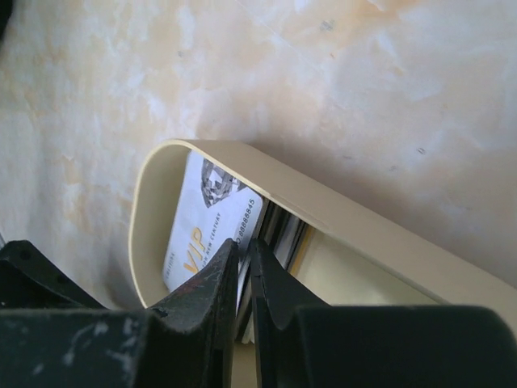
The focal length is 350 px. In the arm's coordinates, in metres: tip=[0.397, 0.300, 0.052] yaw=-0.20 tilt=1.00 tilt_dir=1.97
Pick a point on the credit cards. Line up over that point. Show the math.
Credit cards: at (211, 215)
Going straight down, the gripper lands at: (245, 244)
Offset right in the image ≈ -0.022 m
Offset up in the image ≈ 0.011 m
Image right, in the arm's axes = (cos(yaw), sin(yaw)) = (cos(-0.20), sin(-0.20)) = (0.980, -0.199)
Image up, in the arm's axes = (-sin(yaw), cos(yaw)) = (0.199, 0.980)
Move = offset right * image right + offset up * image up = -0.022 * (0.980, -0.199) + 0.011 * (0.199, 0.980) = (-0.019, 0.015) m
Target = tip + move = (0.397, 0.300) + (-0.019, 0.015) = (0.378, 0.315) m
Distance to move = sqrt((-0.019)^2 + 0.015^2) = 0.024 m
Lined up to begin with (within 0.02 m)? 0.024 >= 0.02, so no
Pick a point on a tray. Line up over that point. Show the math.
Tray: at (363, 223)
Going straight down, the gripper lands at: (245, 244)
Offset right in the image ≈ 0.048 m
Offset up in the image ≈ 0.014 m
Image right, in the arm's axes = (cos(yaw), sin(yaw)) = (cos(-0.20), sin(-0.20)) = (0.980, -0.199)
Image up, in the arm's axes = (-sin(yaw), cos(yaw)) = (0.199, 0.980)
Move = offset right * image right + offset up * image up = 0.048 * (0.980, -0.199) + 0.014 * (0.199, 0.980) = (0.050, 0.004) m
Target = tip + move = (0.397, 0.300) + (0.050, 0.004) = (0.447, 0.304) m
Distance to move = sqrt(0.050^2 + 0.004^2) = 0.050 m
Lined up to begin with (within 0.02 m)? 0.050 >= 0.02, so no
